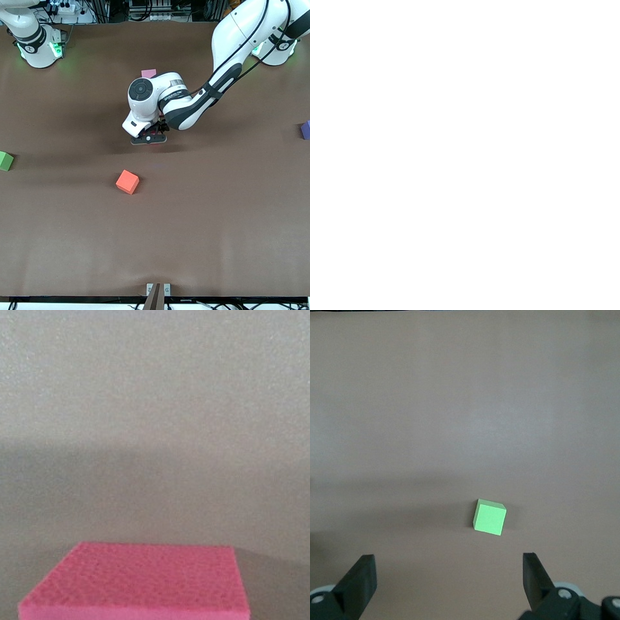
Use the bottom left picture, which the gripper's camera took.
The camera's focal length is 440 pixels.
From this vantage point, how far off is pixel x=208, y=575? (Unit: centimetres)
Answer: About 13.0 cm
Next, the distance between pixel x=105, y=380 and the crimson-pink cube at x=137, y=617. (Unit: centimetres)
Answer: About 8.6 cm
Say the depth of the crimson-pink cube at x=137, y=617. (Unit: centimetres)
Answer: About 10.8 cm
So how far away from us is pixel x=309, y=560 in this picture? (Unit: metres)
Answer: About 0.157 m
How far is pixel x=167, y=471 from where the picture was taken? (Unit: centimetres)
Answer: About 16.0 cm
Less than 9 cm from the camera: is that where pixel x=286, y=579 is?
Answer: No
